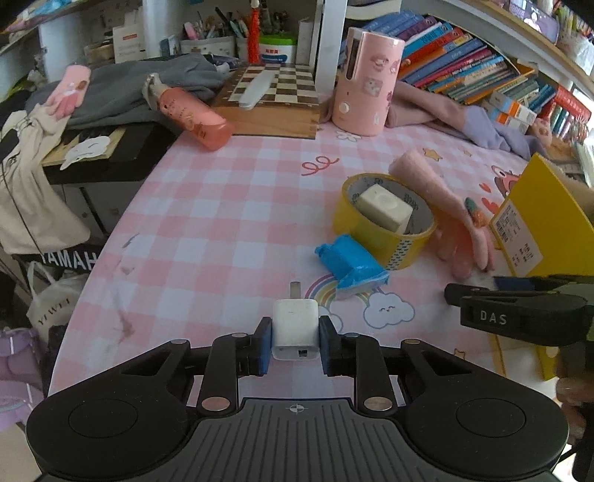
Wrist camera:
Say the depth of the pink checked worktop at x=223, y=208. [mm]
259
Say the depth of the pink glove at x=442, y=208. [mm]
213
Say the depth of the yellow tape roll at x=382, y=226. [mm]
208
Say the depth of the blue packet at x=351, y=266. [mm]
202
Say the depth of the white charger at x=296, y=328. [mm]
132
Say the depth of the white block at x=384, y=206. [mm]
205
